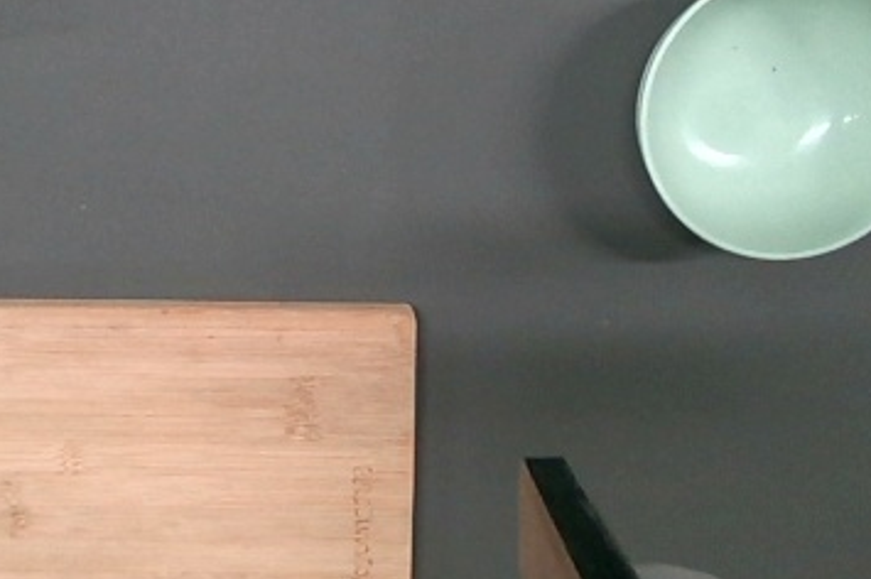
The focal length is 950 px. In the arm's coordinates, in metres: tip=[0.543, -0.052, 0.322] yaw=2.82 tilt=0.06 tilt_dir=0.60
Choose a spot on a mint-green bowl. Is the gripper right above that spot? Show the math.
Mint-green bowl: at (793, 89)
Where the gripper would land: (309, 198)
Gap right in the picture ≈ 0.238 m
Gap up in the picture ≈ 0.053 m
Picture right, in the arm's axes = (cos(yaw), sin(yaw)) = (cos(2.82), sin(2.82)) = (-0.949, 0.316)
Picture up, in the arm's axes = (-sin(yaw), cos(yaw)) = (-0.316, -0.949)
Move = gap right × picture right + gap up × picture up = 0.238 × (-0.949, 0.316) + 0.053 × (-0.316, -0.949) = (-0.243, 0.025) m
Target = tip + move = (0.543, -0.052) + (-0.243, 0.025) = (0.300, -0.027) m
Distance to move = √((-0.243)² + 0.025²) = 0.244 m
Lined up (within 0.02 m)? 0.244 ≥ 0.02, so no
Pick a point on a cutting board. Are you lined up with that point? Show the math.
Cutting board: at (192, 469)
Where the gripper would land: (309, 198)
Gap right in the picture ≈ -0.063 m
Gap up in the picture ≈ -0.142 m
Picture right, in the arm's axes = (cos(yaw), sin(yaw)) = (cos(2.82), sin(2.82)) = (-0.949, 0.316)
Picture up, in the arm's axes = (-sin(yaw), cos(yaw)) = (-0.316, -0.949)
Move = gap right × picture right + gap up × picture up = -0.063 × (-0.949, 0.316) + (-0.142) × (-0.316, -0.949) = (0.105, 0.115) m
Target = tip + move = (0.543, -0.052) + (0.105, 0.115) = (0.648, 0.063) m
Distance to move = √(0.105² + 0.115²) = 0.156 m
Lined up (within 0.02 m)? 0.156 ≥ 0.02, so no
